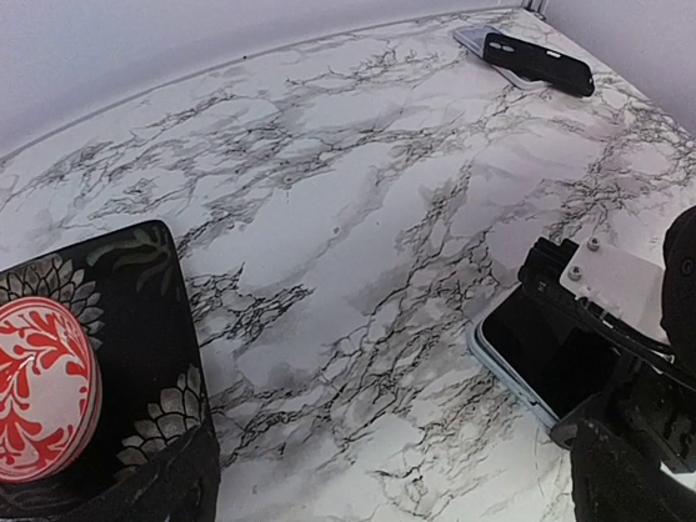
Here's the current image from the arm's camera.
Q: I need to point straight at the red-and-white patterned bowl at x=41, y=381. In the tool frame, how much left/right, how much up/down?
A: left 0.235 metres; down 0.088 metres
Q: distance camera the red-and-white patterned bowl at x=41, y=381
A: 0.204 metres
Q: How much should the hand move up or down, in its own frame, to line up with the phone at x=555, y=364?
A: down 0.100 metres
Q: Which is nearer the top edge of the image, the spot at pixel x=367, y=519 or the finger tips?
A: the finger tips
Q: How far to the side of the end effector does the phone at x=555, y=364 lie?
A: right 0.109 metres
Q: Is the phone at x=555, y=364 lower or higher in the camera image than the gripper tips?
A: higher
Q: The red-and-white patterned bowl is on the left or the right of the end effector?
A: left
